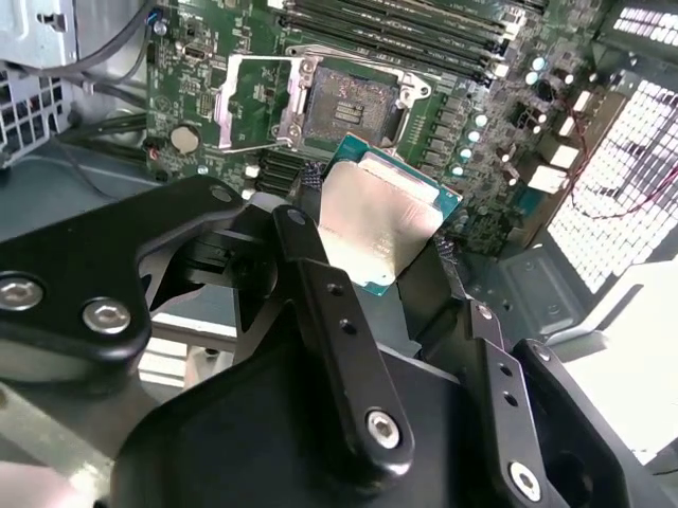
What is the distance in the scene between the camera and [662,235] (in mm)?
213

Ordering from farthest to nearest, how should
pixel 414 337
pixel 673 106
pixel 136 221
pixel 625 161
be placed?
pixel 625 161
pixel 673 106
pixel 414 337
pixel 136 221

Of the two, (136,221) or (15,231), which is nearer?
(136,221)

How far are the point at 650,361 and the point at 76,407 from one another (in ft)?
0.940

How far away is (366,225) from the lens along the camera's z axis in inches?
5.77

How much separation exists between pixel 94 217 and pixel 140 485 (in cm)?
4.9

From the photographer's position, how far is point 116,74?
1.002 ft

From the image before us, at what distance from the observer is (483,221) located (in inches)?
13.91

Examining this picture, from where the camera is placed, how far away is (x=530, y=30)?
26.9 centimetres

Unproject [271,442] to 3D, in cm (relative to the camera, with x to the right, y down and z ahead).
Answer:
(-0.9, 2.7, 6.0)

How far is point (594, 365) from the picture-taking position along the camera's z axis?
0.238m

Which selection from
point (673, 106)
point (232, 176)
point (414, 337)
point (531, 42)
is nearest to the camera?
point (414, 337)

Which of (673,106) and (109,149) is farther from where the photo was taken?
(109,149)

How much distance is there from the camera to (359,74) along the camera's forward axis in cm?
28.6

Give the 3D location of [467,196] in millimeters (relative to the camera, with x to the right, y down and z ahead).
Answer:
(105, -45, 339)

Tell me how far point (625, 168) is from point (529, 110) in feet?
0.245

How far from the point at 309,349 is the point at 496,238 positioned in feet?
1.054

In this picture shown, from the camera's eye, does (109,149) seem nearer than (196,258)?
No

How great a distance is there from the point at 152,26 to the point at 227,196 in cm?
23.5

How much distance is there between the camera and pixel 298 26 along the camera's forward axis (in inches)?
10.61

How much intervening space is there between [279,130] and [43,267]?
26.4 cm

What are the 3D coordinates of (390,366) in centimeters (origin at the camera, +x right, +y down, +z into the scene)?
(1.1, 2.3, 8.4)

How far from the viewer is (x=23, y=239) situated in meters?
0.065
